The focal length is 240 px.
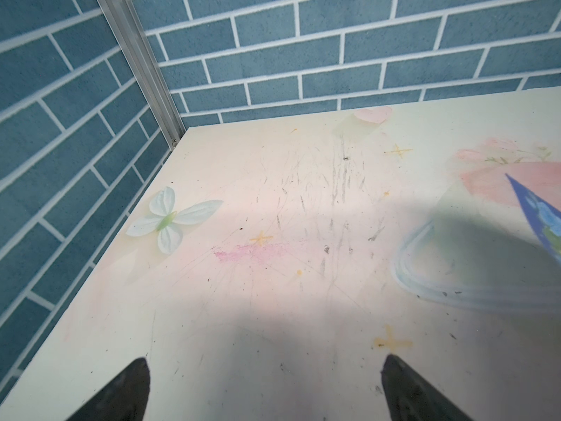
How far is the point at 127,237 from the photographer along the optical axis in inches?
10.53

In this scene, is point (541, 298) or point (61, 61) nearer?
point (541, 298)

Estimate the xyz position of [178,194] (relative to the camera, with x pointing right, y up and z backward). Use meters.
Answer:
(-0.139, 0.019, -0.311)

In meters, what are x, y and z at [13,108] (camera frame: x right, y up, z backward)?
(-0.271, 0.097, -0.229)

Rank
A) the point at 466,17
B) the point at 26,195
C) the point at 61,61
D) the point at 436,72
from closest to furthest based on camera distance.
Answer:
the point at 26,195 → the point at 61,61 → the point at 466,17 → the point at 436,72

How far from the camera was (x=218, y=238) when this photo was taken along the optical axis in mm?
248

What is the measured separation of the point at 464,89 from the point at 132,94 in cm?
52.0

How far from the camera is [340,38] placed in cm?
36.5

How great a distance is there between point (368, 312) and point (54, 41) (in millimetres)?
430

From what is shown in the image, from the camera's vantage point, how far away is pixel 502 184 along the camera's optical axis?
9.73 inches

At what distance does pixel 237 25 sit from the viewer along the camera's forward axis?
1.201 feet

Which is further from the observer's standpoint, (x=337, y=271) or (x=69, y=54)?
(x=69, y=54)

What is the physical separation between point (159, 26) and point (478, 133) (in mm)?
465

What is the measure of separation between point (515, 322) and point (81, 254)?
433 mm

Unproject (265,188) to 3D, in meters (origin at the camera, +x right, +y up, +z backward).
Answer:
(-0.019, 0.023, -0.293)

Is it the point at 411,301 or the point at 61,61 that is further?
the point at 61,61

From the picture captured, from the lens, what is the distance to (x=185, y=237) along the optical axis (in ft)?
0.839

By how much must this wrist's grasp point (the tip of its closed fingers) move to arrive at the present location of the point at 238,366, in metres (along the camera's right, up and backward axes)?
(-0.023, -0.047, -0.072)

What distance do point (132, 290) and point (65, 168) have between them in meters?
0.177

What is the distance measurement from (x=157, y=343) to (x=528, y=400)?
0.802 feet

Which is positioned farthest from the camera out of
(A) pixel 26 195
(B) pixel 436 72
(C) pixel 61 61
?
(B) pixel 436 72

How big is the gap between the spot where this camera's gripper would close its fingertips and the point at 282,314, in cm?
9.7

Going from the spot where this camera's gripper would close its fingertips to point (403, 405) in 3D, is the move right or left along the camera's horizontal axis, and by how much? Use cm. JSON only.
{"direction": "right", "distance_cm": 4.8}

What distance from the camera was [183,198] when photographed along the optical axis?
0.996 feet

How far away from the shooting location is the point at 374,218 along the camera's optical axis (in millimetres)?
239

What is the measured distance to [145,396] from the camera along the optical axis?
0.262 ft

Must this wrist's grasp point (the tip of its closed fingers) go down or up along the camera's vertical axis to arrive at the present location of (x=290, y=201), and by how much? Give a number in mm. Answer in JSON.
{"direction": "up", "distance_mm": 66}
